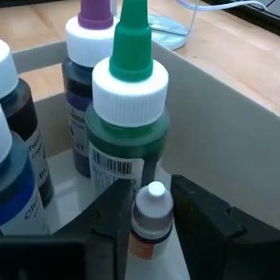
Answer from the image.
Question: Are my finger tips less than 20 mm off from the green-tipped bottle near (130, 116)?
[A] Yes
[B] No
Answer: [B] No

